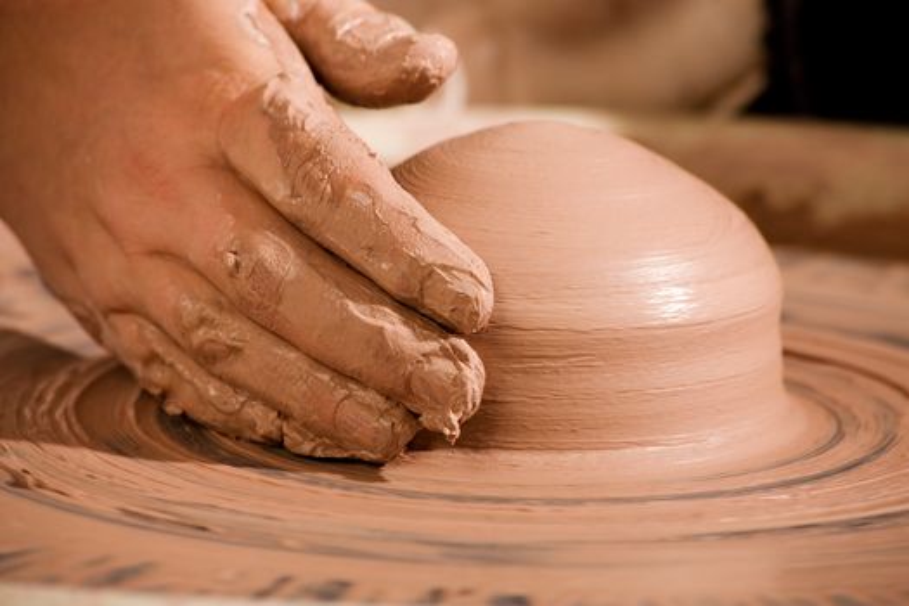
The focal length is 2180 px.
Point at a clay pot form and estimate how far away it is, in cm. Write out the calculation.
Location: (610, 293)
Endpoints: (447, 141), (769, 445)
Apparent size = √((769 − 447)² + (445 − 141)²) = 443 px
True size ≈ 12.5 cm
Distance from the camera = focal length × true size ÷ apparent size = 2180 × 12.5 ÷ 443 = 61.5 cm
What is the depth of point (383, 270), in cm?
57.9
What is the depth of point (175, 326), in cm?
62.1
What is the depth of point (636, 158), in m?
0.65
